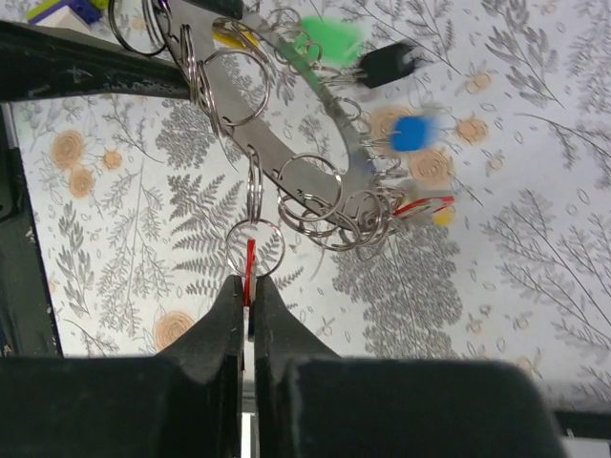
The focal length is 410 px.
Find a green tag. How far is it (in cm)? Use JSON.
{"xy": [339, 37], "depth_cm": 33.7}
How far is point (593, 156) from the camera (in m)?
0.27
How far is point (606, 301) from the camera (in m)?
0.26
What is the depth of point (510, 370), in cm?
3.3
